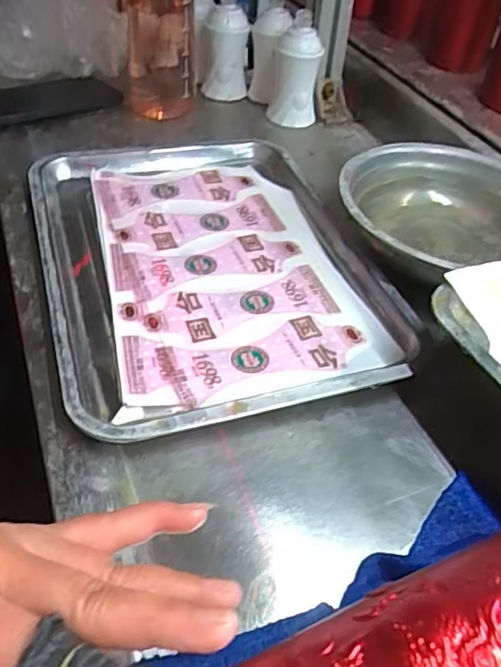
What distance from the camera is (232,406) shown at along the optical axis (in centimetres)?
35.9

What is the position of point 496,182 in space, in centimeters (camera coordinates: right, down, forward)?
(23.9, -14.7, 55.6)

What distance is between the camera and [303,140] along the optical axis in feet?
2.258

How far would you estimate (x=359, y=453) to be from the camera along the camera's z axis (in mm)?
370

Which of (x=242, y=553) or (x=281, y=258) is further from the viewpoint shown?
(x=281, y=258)

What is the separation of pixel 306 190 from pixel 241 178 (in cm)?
7.0

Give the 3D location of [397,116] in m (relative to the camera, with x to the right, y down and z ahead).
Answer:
(0.187, -0.275, 0.727)

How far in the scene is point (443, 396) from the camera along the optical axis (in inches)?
15.76

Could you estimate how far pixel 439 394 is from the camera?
0.402 m

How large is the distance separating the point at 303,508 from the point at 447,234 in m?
0.318

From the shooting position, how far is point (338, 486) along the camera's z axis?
1.153ft

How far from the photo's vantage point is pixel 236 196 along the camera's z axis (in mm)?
563

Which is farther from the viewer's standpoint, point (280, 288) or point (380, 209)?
point (380, 209)

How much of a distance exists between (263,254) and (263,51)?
0.351m

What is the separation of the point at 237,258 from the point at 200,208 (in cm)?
8.3

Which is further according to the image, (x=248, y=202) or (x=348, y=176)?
(x=248, y=202)

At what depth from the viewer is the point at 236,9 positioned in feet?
2.266

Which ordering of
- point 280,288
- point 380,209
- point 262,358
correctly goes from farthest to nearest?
point 380,209
point 280,288
point 262,358

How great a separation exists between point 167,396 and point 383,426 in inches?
5.69

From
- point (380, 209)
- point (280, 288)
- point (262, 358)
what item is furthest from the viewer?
point (380, 209)

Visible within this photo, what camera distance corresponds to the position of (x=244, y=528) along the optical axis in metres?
0.326

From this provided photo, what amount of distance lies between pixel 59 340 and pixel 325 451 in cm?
19.0

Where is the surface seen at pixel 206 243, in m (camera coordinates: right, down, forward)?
(-0.038, -0.079, 0.507)
